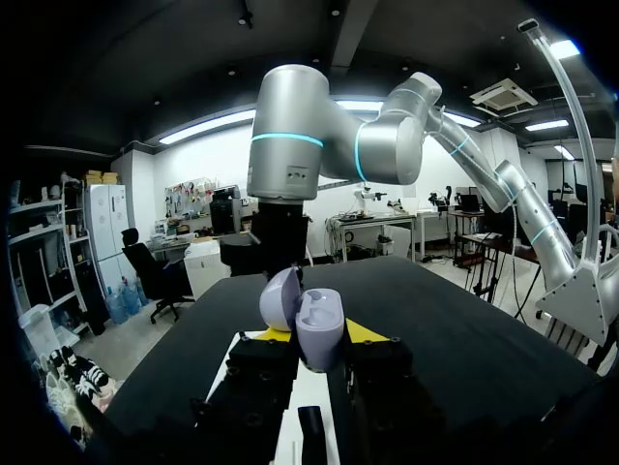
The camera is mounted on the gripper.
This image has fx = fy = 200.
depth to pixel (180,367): 23.1 cm
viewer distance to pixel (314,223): 314.0 cm
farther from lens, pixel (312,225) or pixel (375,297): Pixel (312,225)
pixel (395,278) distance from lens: 54.3 cm
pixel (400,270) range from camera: 59.3 cm
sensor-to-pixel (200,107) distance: 218.0 cm
